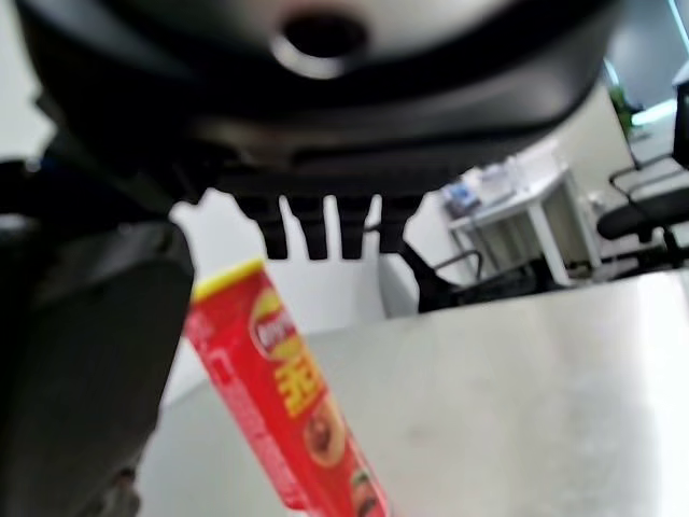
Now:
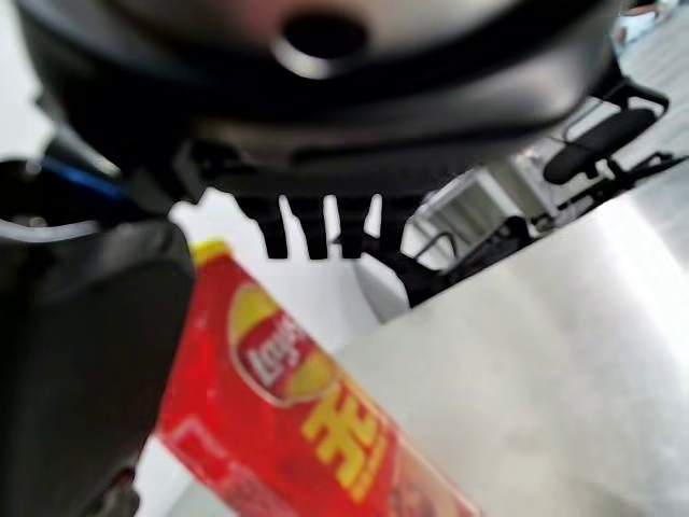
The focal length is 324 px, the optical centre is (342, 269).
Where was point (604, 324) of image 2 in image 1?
[524, 392]
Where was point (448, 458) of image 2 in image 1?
[381, 445]
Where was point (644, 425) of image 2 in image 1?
[503, 469]
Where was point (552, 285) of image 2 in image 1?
[513, 347]
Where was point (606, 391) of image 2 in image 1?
[497, 439]
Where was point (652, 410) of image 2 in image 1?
[514, 462]
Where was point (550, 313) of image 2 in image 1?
[499, 369]
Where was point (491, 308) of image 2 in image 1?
[464, 346]
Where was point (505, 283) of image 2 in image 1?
[485, 330]
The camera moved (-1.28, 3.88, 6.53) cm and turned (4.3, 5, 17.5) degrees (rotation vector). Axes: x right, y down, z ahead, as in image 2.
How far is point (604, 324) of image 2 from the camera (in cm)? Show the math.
Same point in image 1: (524, 392)
Lens distortion: small
Without the rotation = (524, 392) rotated by (-4.3, -5, -17.5) degrees = (524, 358)
Shift in x = 524 - 604 = -80 px
Pixels from centre = 524 - 342 = 182 px
Depth = (focal length * move right - pixels from centre * move ahead) / shift = (324 * (-1.28) - 182 * 6.53) / (-80) = (-414.72 - 1188.46) / (-80) = -1603.18 / (-80) = 20.0 cm
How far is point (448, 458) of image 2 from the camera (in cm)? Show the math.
Same point in image 1: (381, 445)
Lens distortion: small
Without the rotation = (381, 445) rotated by (-4.3, -5, -17.5) degrees = (410, 458)
Shift in x = 410 - 448 = -38 px
Pixels from centre = 410 - 342 = 68 px
Depth = (focal length * move right - pixels from centre * move ahead) / shift = (324 * (-1.28) - 68 * 6.53) / (-38) = (-414.72 - 444.04) / (-38) = -858.76 / (-38) = 22.6 cm
